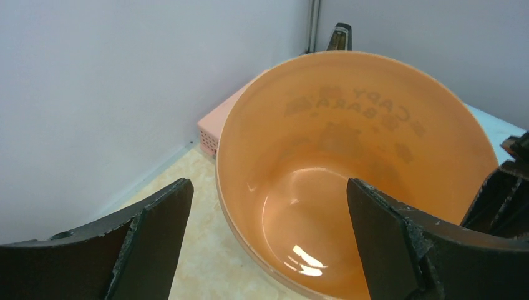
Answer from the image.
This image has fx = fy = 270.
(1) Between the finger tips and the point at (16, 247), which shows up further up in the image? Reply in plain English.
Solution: The finger tips are further up in the image.
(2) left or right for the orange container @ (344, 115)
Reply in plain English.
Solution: Right.
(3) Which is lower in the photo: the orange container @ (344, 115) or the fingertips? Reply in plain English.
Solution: In the photo, the fingertips appear lower than the orange container @ (344, 115).
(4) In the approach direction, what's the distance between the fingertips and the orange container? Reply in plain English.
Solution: Close to 0.161 m.
